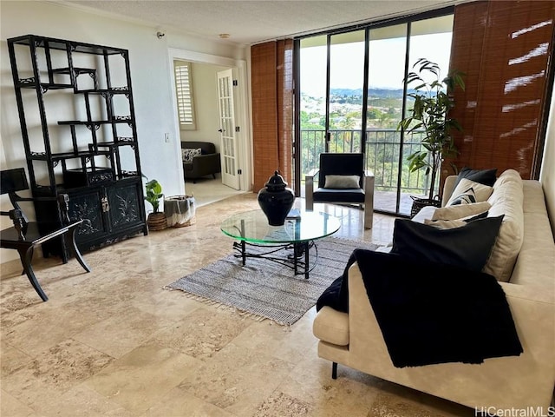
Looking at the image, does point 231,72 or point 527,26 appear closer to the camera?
point 527,26

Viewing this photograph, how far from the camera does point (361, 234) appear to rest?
13.4 feet

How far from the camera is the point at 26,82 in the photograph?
322 cm

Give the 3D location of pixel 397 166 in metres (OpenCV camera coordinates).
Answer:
(1.61, -0.56, 4.97)

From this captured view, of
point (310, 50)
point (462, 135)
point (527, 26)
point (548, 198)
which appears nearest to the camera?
point (548, 198)

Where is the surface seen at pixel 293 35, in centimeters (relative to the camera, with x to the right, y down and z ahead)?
(22, -235, 504)

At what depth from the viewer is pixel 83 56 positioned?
12.5ft

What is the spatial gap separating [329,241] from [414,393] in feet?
7.04

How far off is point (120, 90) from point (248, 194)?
279 cm

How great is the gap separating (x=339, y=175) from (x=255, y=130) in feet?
6.45

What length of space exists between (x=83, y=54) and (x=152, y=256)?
7.20ft

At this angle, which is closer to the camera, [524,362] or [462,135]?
[524,362]

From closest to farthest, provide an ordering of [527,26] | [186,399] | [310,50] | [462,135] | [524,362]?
[524,362]
[186,399]
[527,26]
[462,135]
[310,50]

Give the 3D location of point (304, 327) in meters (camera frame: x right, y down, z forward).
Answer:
(0.17, 0.75, 2.32)

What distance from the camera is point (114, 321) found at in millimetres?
2447

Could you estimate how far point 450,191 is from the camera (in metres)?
3.57

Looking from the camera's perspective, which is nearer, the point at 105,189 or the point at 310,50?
the point at 105,189

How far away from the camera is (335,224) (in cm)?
308

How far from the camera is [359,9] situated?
3.89 metres

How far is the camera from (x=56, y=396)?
1.80 m

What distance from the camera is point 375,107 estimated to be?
4.71m

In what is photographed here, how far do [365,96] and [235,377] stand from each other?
3.87 m

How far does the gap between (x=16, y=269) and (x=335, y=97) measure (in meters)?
4.15
